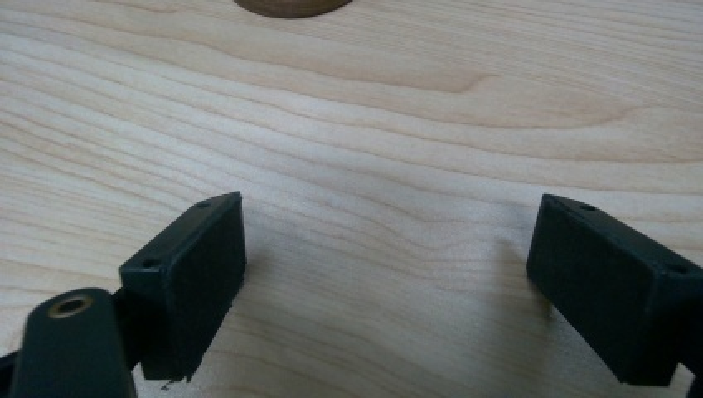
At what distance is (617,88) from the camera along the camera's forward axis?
0.131 m

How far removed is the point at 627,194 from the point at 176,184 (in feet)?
0.465

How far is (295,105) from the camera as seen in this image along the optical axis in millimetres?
129

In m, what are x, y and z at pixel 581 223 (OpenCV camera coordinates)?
(0.047, 0.005, 0.073)

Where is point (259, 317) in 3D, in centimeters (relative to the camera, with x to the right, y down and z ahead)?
(-2.4, 3.2, 9.6)

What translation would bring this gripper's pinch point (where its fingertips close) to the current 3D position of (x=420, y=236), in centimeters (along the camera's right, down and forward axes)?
(1.1, 0.5, -0.7)

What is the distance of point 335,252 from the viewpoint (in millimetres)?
104

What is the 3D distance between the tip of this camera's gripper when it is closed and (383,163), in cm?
1.9

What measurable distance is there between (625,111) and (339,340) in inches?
4.94

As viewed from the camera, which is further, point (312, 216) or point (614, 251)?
point (312, 216)

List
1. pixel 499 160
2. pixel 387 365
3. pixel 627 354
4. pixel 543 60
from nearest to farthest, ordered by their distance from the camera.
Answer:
pixel 627 354 < pixel 387 365 < pixel 499 160 < pixel 543 60

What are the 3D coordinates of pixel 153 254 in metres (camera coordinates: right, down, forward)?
(-0.034, 0.010, 0.062)

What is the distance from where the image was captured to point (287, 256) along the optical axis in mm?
103

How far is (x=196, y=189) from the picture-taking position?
0.114 metres

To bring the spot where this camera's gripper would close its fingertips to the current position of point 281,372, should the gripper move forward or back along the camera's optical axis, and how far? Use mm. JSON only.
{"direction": "back", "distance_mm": 23}

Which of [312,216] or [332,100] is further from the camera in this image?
[332,100]

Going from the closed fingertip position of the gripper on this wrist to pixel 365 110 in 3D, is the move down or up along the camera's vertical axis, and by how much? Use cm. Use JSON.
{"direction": "up", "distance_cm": 3.8}

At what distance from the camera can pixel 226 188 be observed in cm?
11.4

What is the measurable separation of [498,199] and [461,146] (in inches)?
0.85

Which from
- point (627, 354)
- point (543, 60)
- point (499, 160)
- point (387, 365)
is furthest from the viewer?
point (543, 60)

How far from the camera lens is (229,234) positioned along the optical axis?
0.081m

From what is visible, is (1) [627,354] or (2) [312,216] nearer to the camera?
(1) [627,354]

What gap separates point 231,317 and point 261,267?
0.049 ft

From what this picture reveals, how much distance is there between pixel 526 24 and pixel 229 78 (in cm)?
12.2

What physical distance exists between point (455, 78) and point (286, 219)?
3.22 inches

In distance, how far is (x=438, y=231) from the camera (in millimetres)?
106

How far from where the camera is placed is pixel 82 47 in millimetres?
144
